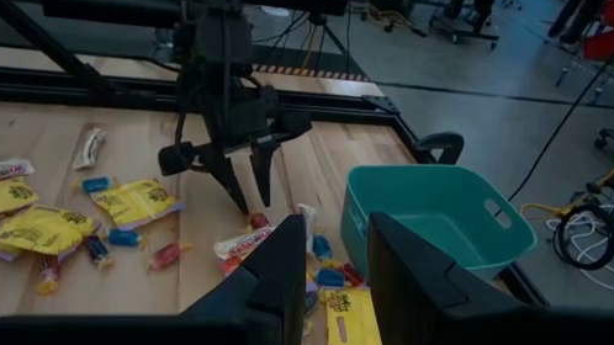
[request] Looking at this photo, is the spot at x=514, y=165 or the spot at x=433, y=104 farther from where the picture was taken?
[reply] The spot at x=433, y=104
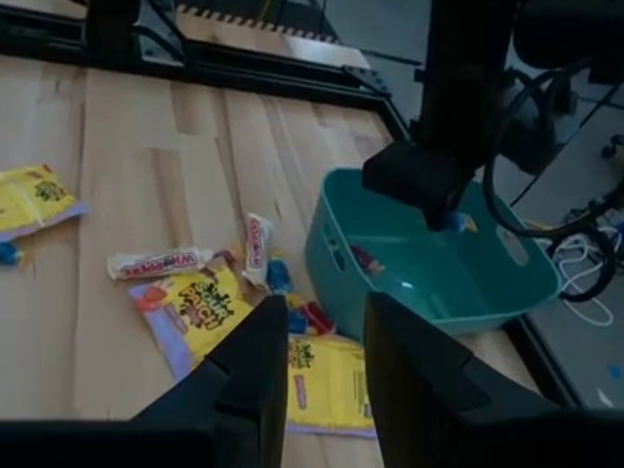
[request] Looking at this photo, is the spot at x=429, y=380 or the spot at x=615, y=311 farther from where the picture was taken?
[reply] The spot at x=615, y=311
